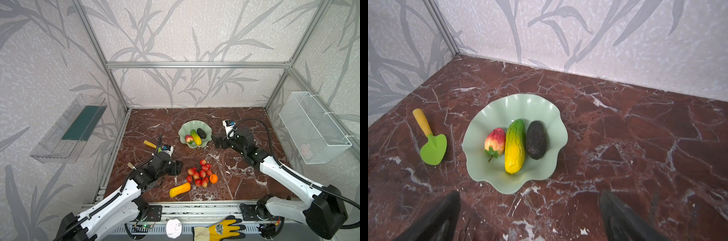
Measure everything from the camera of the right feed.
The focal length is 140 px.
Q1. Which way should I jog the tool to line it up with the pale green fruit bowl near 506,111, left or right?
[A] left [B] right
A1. A

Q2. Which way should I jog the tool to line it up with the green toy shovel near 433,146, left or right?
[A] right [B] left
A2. B

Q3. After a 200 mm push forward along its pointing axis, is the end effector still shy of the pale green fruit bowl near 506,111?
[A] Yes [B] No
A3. A

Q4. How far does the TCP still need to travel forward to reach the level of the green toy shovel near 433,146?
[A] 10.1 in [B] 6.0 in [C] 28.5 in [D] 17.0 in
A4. A

